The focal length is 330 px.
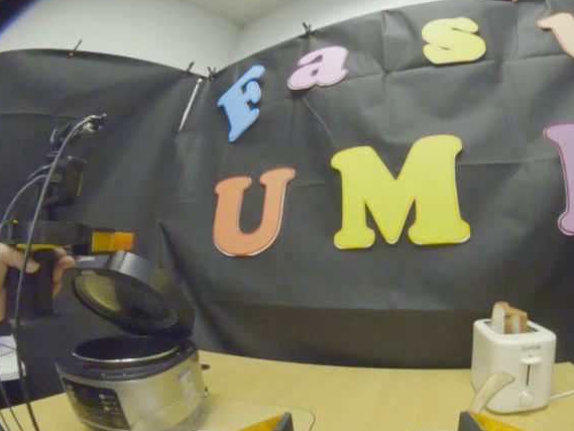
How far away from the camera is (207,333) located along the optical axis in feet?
3.55

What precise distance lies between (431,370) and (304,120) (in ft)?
3.10

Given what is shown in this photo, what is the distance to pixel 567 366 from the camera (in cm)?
47.5

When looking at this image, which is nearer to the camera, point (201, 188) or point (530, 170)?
point (530, 170)

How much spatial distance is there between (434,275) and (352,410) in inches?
15.63

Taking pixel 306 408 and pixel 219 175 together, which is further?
pixel 219 175

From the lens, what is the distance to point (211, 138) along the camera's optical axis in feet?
4.46

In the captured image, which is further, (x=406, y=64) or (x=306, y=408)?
(x=406, y=64)

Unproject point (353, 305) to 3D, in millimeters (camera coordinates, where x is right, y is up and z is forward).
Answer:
(166, -253, 794)

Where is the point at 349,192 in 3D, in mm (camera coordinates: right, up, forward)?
(165, 74, 889)

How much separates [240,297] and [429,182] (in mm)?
669

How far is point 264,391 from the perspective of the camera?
631 mm

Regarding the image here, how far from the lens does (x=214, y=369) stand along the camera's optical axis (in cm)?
82.3

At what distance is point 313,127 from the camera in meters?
1.06

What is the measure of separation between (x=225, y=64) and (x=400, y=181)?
4.325 ft

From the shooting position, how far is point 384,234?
2.617 feet

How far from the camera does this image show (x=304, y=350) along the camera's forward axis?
2.801 ft
